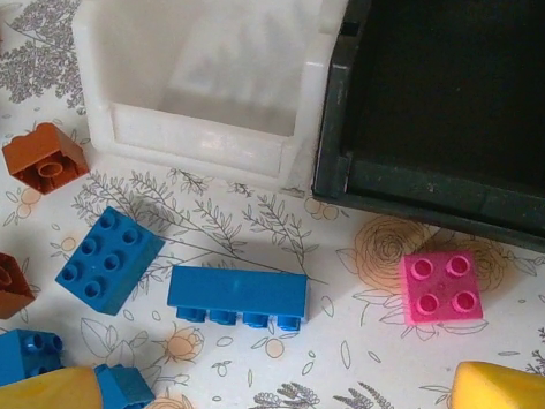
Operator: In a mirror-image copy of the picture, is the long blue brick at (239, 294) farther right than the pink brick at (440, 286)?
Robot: yes
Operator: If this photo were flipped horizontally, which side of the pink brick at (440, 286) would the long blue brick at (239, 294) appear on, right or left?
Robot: right
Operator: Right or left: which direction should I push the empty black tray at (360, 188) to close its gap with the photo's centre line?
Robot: left
